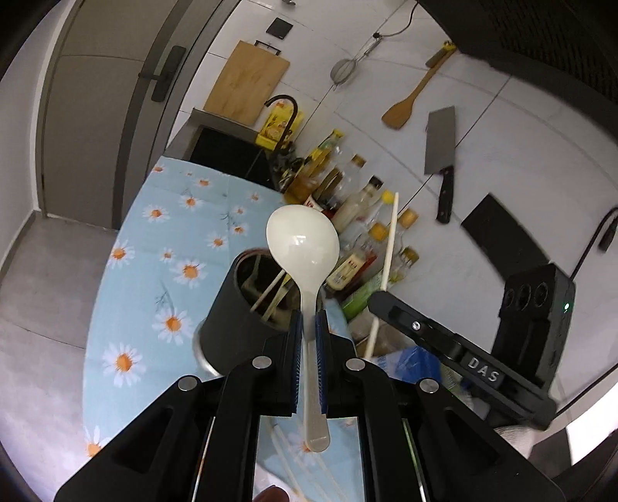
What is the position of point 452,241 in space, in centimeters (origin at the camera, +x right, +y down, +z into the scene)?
(27.2, -3.3, 40.0)

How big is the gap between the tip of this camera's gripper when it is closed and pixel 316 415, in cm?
6.3

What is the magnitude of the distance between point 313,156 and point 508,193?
0.603m

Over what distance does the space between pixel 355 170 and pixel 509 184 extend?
38.0 centimetres

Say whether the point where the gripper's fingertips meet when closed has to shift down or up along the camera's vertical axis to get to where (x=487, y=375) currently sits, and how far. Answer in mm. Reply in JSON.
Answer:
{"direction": "down", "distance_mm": 26}

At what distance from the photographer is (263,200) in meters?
0.667

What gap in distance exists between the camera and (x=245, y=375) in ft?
0.232

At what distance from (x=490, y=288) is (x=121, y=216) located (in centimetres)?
168.2

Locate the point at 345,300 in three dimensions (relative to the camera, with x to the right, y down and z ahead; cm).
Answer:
(7.8, 9.3, 51.9)

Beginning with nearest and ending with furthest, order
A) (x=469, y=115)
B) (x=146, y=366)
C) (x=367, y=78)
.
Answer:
(x=146, y=366) → (x=469, y=115) → (x=367, y=78)

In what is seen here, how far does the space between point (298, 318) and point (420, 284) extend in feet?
1.316

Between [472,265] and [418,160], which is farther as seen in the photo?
[418,160]

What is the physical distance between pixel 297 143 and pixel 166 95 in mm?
694

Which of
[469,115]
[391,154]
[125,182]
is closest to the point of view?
[469,115]

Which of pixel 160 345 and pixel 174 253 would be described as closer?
pixel 160 345

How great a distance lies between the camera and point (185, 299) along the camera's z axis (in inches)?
13.05

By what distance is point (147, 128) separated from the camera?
0.819 metres

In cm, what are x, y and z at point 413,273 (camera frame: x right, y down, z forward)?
(21.2, 3.1, 46.1)

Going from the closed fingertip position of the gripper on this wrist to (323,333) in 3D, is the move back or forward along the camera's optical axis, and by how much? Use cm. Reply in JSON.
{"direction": "back", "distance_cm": 3.1}

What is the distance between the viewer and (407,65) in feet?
1.779

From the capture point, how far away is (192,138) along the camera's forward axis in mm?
716

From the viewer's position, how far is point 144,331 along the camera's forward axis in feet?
0.843

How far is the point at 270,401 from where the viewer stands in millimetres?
67

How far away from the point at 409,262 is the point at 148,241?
0.482 meters

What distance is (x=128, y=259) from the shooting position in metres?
0.306

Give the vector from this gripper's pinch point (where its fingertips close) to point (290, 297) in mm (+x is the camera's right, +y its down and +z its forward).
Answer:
(-24, 13, 154)
